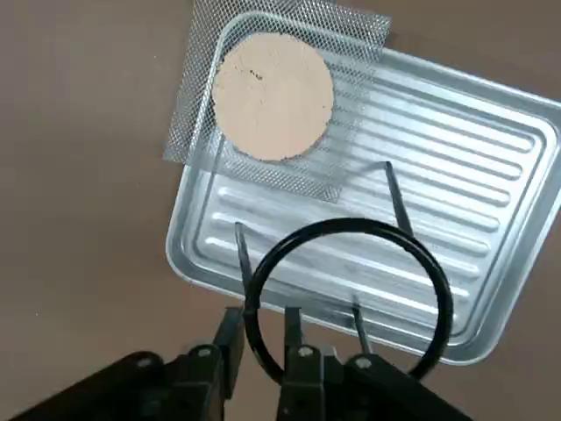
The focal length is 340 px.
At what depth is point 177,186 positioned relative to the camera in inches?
10.17

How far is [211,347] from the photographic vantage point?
11.2 centimetres

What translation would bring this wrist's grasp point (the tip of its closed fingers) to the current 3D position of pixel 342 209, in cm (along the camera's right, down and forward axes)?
(5.3, -5.5, 9.5)

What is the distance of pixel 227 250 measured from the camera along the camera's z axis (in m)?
0.26

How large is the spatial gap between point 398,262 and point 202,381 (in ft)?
0.65

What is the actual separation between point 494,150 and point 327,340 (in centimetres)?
18.9

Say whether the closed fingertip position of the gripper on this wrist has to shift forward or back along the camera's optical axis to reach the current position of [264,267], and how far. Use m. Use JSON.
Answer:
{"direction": "back", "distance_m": 0.022}

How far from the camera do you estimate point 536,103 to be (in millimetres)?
227

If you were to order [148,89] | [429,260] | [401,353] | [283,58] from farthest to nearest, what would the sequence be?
[401,353] → [148,89] → [283,58] → [429,260]

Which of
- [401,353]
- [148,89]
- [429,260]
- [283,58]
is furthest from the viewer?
[401,353]

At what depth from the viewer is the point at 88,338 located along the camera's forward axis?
11.14 inches

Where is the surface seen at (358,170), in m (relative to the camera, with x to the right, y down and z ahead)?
(0.055, -0.032, 0.247)

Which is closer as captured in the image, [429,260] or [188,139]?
[429,260]

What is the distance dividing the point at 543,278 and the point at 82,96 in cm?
37.2

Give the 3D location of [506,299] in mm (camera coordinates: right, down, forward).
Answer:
(165, 62, 248)

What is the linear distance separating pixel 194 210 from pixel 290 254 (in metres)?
0.08

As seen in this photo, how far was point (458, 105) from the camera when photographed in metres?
0.23

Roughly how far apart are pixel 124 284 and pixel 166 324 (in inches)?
1.86

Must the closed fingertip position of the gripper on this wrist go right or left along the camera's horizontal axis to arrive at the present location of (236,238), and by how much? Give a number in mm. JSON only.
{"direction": "left", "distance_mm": 26}

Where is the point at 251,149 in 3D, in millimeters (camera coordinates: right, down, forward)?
(-22, -46, 239)

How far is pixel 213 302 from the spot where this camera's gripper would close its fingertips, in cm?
12.6

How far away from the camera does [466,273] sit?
0.834ft

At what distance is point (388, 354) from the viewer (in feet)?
0.89

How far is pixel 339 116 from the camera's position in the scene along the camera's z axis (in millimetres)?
241

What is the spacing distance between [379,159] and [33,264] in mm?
286

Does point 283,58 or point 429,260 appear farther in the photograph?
point 283,58
